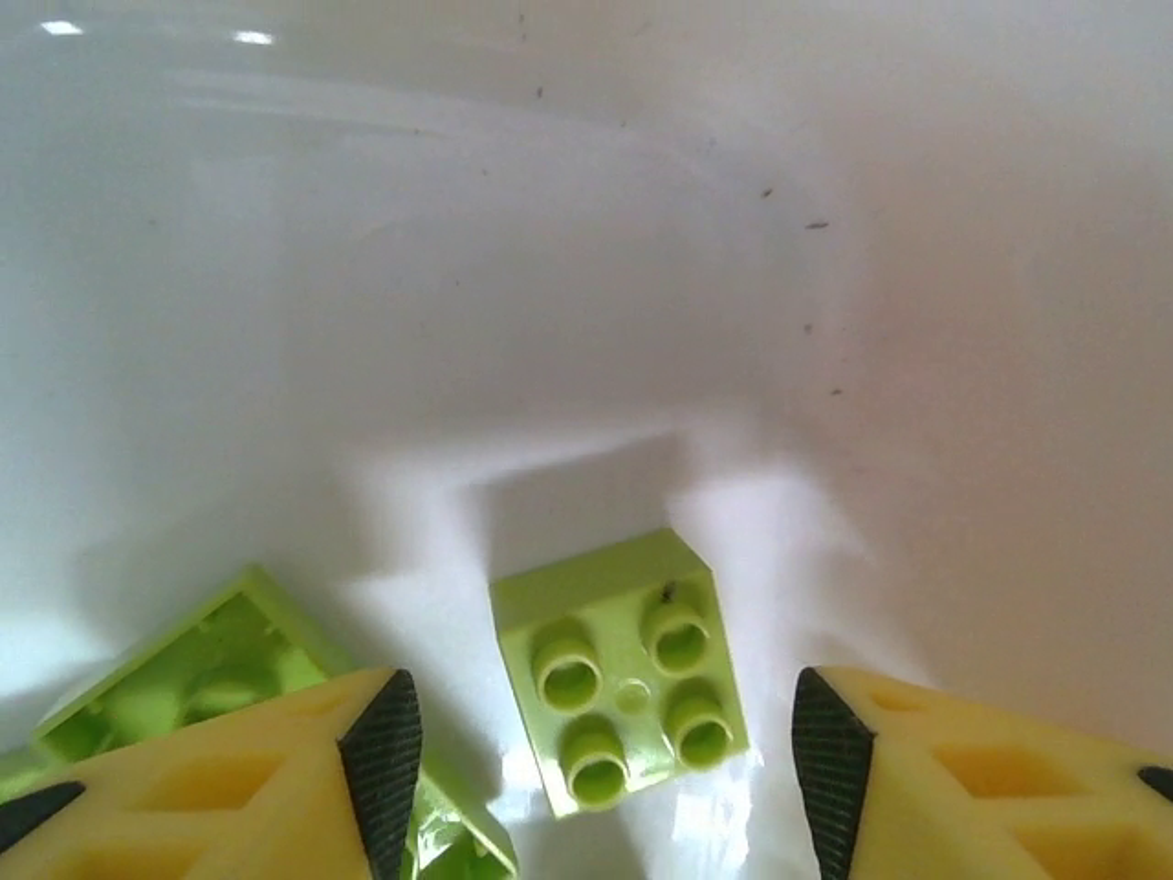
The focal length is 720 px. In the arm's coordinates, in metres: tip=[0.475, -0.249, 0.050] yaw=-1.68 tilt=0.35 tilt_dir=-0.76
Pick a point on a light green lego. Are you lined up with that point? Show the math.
Light green lego: at (613, 642)
Where the gripper would land: (598, 684)
Offset right in the picture ≈ 0.002 m
Offset up in the picture ≈ 0.005 m
Picture right, in the arm's axes = (cos(yaw), sin(yaw)) = (cos(-1.68), sin(-1.68)) = (-0.109, -0.994)
Picture up, in the arm's axes = (-sin(yaw), cos(yaw)) = (0.994, -0.109)
Move = offset right * picture right + offset up * picture up = 0.002 * (-0.109, -0.994) + 0.005 * (0.994, -0.109) = (0.005, -0.003) m
New position = tip + move = (0.475, -0.249) + (0.005, -0.003) = (0.480, -0.252) m
Length of the move = sqrt(0.005^2 + (-0.003)^2) = 0.006 m
Lined up (within 0.02 m)? 0.006 < 0.02, so yes
